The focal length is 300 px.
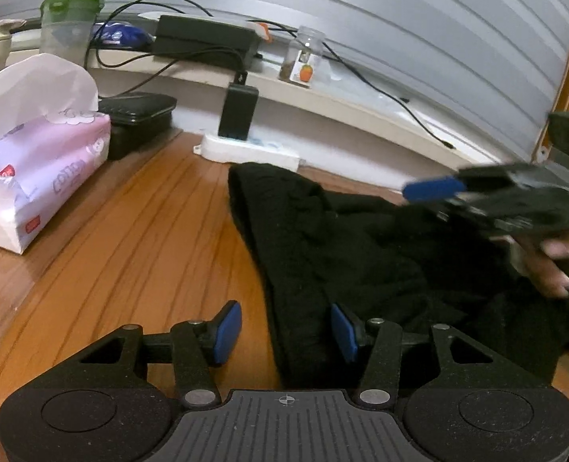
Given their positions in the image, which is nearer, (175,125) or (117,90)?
(117,90)

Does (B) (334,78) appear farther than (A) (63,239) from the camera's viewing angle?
Yes

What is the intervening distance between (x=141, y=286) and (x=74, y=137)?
145 millimetres

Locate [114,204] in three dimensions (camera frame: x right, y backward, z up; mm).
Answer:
(-143, -222, 23)

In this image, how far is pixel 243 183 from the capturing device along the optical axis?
0.722 feet

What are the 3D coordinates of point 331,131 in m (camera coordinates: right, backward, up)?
(0.072, -0.436, 0.152)

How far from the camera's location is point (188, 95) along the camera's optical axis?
384 millimetres

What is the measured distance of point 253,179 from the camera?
0.733 feet

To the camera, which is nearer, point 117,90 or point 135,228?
point 135,228

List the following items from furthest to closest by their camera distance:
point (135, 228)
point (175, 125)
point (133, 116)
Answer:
point (175, 125)
point (133, 116)
point (135, 228)

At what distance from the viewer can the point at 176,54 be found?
12.66 inches

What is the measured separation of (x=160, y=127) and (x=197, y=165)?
0.096 m

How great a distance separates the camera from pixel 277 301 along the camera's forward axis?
16.6 cm

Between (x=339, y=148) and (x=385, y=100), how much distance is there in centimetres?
12.5

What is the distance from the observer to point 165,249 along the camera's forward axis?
0.201m

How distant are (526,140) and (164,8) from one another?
79.6cm

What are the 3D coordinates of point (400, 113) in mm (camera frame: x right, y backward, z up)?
(202, -466, 207)

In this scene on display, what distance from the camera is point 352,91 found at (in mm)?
450

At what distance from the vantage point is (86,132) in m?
0.210

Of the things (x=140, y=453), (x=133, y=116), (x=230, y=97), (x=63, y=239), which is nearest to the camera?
(x=140, y=453)

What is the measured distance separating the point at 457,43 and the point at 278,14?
333 mm

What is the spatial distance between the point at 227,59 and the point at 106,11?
0.306 metres

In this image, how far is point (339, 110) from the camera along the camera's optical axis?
1.250ft
